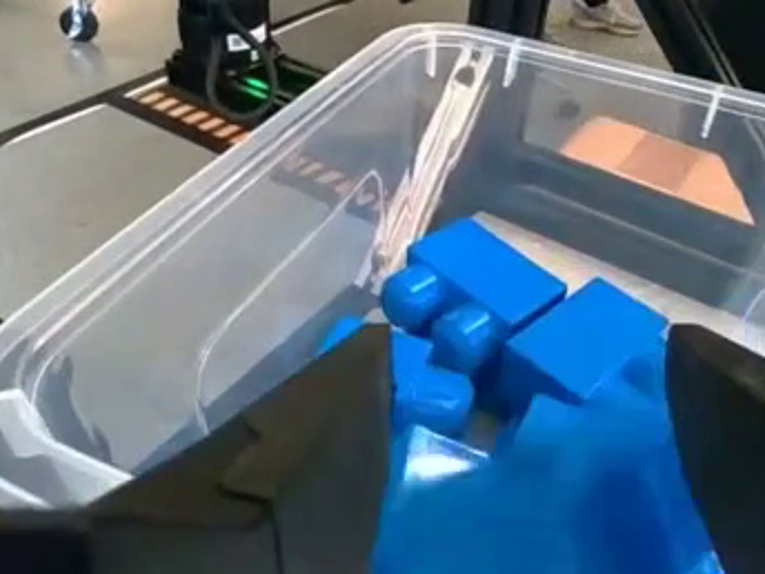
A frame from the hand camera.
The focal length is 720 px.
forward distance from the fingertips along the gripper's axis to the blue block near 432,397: 132 millimeters
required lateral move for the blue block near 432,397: Left
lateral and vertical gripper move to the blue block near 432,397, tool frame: Left: 20 millimeters; down: 91 millimeters
